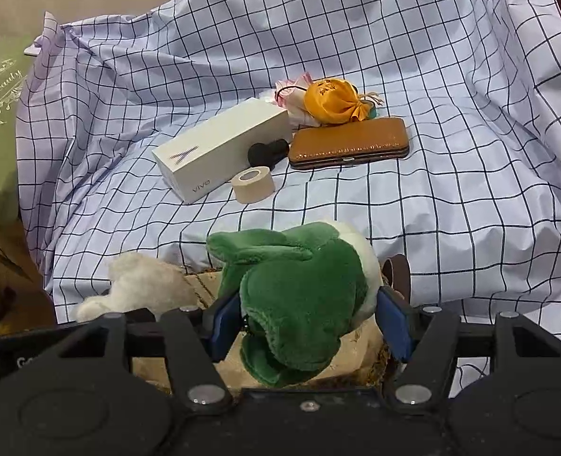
Range to the spot at pixel (231, 208)?
[A] 150.8 centimetres [B] 40.8 centimetres [C] 21.2 centimetres [D] 78.5 centimetres
B
Please compare the spot at pixel (88, 20) and the spot at pixel (504, 8) and say which is nearer to the camera.
[A] the spot at pixel (88, 20) [B] the spot at pixel (504, 8)
B
depth of the spot at pixel (319, 37)
[A] 28.8 centimetres [B] 56.8 centimetres
B
What's the depth to the spot at pixel (291, 367)?
[A] 11.7 centimetres [B] 5.3 centimetres
A
